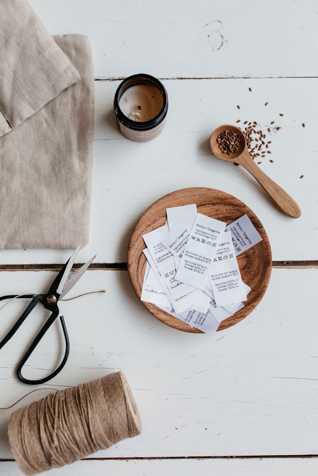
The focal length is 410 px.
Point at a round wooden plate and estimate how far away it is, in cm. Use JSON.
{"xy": [219, 211], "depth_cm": 50.6}
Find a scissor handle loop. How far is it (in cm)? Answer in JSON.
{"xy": [35, 345], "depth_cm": 49.4}
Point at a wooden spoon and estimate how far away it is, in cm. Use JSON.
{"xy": [254, 171], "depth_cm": 51.6}
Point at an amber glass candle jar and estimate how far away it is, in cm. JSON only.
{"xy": [141, 107], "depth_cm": 49.2}
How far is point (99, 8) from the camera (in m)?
0.530
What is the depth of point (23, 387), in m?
0.504
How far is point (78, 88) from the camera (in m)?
0.512
